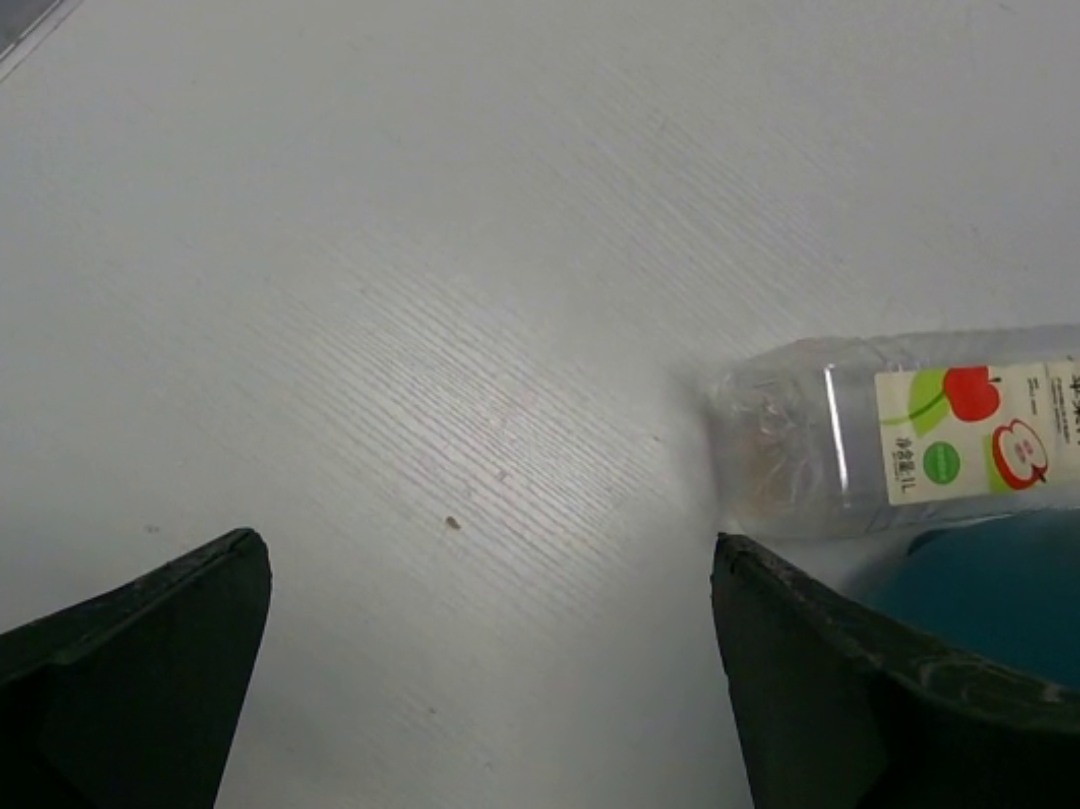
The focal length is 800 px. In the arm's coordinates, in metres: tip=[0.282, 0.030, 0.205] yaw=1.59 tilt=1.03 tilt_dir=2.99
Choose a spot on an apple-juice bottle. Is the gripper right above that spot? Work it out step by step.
Apple-juice bottle: at (841, 433)
Where the gripper would land: (376, 554)
Gap right in the image ≈ 0.163 m
Gap up in the image ≈ 0.046 m
Image right, in the arm's axes = (cos(yaw), sin(yaw)) = (cos(1.59), sin(1.59)) = (-0.019, 1.000)
Image up, in the arm's axes = (-sin(yaw), cos(yaw)) = (-1.000, -0.019)
Move = gap right × image right + gap up × image up = 0.163 × (-0.019, 1.000) + 0.046 × (-1.000, -0.019) = (-0.049, 0.162) m
New position = tip + move = (0.282, 0.030) + (-0.049, 0.162) = (0.233, 0.192) m
Distance to move = √((-0.049)² + 0.162²) = 0.169 m
Lined up (within 0.02 m)? 0.169 ≥ 0.02, so no
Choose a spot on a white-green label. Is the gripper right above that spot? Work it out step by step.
White-green label: at (971, 431)
Where the gripper would land: (376, 554)
Gap right in the image ≈ 0.217 m
Gap up in the image ≈ 0.048 m
Image right, in the arm's axes = (cos(yaw), sin(yaw)) = (cos(1.59), sin(1.59)) = (-0.019, 1.000)
Image up, in the arm's axes = (-sin(yaw), cos(yaw)) = (-1.000, -0.019)
Move = gap right × image right + gap up × image up = 0.217 × (-0.019, 1.000) + 0.048 × (-1.000, -0.019) = (-0.052, 0.216) m
New position = tip + move = (0.282, 0.030) + (-0.052, 0.216) = (0.230, 0.246) m
Distance to move = √((-0.052)² + 0.216²) = 0.222 m
Lined up (within 0.02 m)? 0.222 ≥ 0.02, so no
